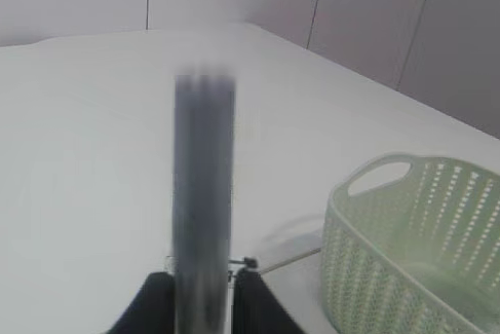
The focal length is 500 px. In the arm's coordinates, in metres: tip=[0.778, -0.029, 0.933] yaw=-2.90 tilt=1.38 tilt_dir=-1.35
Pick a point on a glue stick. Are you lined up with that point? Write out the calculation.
Glue stick: at (202, 253)
Where the gripper would land if lowered straight down: (205, 306)
Error right in the picture ≈ -0.003 m
Error up in the picture ≈ 0.001 m
Picture right, in the arm's axes = (cos(yaw), sin(yaw)) = (cos(-2.90), sin(-2.90)) = (-0.971, -0.239)
Picture up, in the arm's axes = (-sin(yaw), cos(yaw)) = (0.239, -0.971)
Move = error right × picture right + error up × picture up = -0.003 × (-0.971, -0.239) + 0.001 × (0.239, -0.971) = (0.003, 0.000) m
Goal = tip + move = (0.778, -0.029) + (0.003, 0.000) = (0.781, -0.029) m
Length of the move = √(0.003² + 0.000²) = 0.003 m
Lined up (within 0.02 m)? 0.003 < 0.02, so yes
